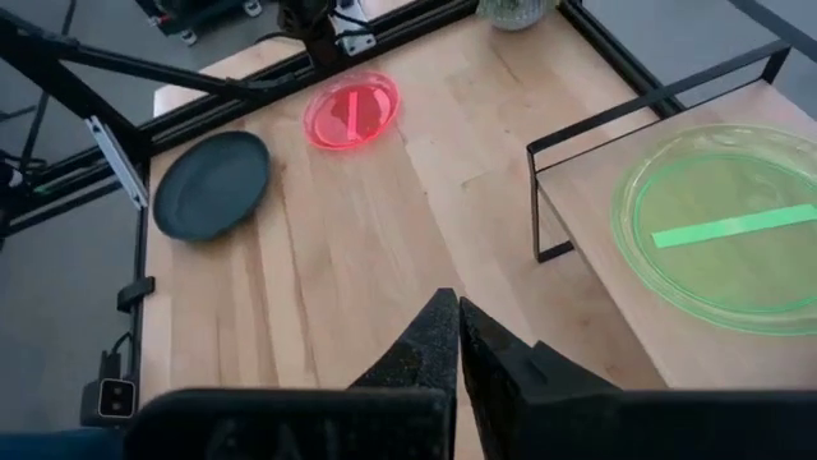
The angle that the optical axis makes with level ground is 58°.
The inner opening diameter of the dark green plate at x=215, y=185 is 17.5 cm.
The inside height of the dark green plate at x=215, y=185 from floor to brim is 1.8 cm.
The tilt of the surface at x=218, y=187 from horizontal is 1°.
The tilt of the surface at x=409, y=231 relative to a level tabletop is 0°.
